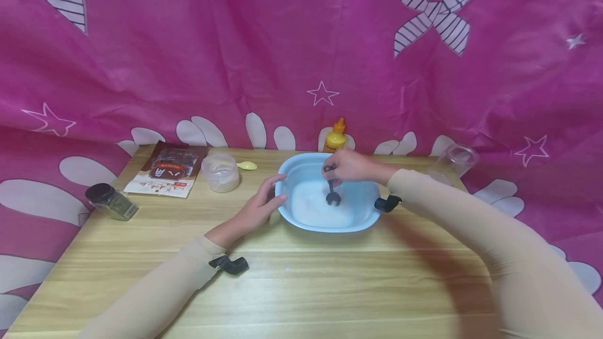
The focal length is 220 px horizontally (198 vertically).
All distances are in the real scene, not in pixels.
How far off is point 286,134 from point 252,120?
0.352ft

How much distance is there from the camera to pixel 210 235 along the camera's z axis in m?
0.445

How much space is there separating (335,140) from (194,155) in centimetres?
41.4

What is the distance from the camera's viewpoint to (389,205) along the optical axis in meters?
0.448

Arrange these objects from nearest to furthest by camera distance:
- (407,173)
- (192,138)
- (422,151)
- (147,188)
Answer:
(407,173) → (147,188) → (192,138) → (422,151)

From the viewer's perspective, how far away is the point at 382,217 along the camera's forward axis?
1.934ft

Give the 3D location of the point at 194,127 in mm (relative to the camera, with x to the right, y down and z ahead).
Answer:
(-315, -129, 609)

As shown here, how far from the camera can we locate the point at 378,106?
1.713ft

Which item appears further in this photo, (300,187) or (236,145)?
(236,145)

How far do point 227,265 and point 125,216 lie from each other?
271mm

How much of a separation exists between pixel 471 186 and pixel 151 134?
0.959m

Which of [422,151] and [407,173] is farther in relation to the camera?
[422,151]

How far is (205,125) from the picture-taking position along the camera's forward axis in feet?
1.991

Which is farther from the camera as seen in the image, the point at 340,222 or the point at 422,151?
the point at 422,151

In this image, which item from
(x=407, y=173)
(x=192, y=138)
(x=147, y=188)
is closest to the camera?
(x=407, y=173)

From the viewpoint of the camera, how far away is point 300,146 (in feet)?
2.340

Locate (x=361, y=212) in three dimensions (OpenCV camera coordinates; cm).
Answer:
(13.4, 11.9, 54.1)

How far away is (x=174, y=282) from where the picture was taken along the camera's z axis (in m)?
0.380

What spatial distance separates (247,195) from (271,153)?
0.179 metres

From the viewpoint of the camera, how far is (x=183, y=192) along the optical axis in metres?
0.562

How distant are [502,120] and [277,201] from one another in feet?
1.858

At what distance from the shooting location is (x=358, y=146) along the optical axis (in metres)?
0.720

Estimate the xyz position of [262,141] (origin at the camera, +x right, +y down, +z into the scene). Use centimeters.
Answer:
(-14.4, -9.7, 69.7)
